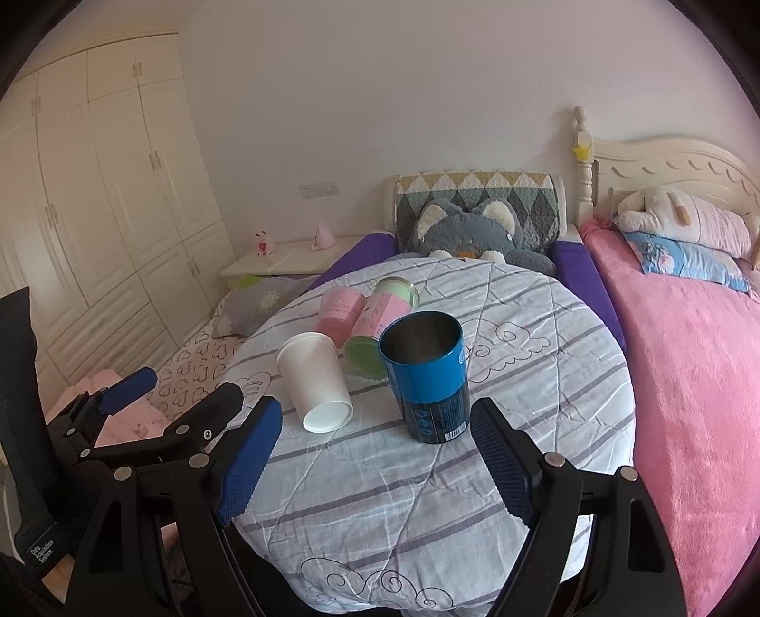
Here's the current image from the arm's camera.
the blue can at (423,345) width (real) ... 0.059 m.
the cup at (307,359) depth (from camera) ... 0.294 m.
the striped quilt at (368,517)/the grey plush at (463,232) closer to camera ... The striped quilt.
